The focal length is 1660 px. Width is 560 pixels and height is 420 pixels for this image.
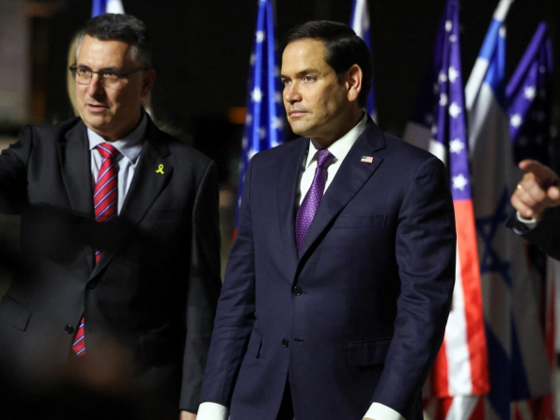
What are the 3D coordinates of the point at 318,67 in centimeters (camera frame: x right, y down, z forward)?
(10, -37, 435)

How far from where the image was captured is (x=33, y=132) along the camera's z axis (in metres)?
5.23

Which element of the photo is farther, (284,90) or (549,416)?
(549,416)

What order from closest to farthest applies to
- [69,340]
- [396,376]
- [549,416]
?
[396,376]
[69,340]
[549,416]

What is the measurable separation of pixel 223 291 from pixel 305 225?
18.9 inches

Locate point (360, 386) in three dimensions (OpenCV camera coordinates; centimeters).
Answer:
(20, 44, 414)

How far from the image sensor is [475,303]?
7324 millimetres

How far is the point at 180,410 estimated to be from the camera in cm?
510

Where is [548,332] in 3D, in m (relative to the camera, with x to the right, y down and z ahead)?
(1.45, 0.66, 9.00)

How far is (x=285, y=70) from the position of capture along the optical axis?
442 centimetres

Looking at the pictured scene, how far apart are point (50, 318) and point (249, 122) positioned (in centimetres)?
395

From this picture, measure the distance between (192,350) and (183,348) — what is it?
0.34 feet

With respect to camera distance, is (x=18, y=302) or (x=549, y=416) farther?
(x=549, y=416)

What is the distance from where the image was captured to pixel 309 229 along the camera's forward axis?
13.9 feet

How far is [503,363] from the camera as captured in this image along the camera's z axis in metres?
7.81

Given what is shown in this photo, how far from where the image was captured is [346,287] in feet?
13.6

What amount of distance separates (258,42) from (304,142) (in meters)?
3.99

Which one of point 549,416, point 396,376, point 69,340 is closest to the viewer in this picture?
point 396,376

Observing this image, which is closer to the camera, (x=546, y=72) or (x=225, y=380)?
(x=225, y=380)

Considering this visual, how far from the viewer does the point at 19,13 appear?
5344 millimetres

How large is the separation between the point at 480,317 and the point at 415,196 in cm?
329

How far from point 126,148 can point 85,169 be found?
0.82 ft

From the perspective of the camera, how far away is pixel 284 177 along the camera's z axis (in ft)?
14.7
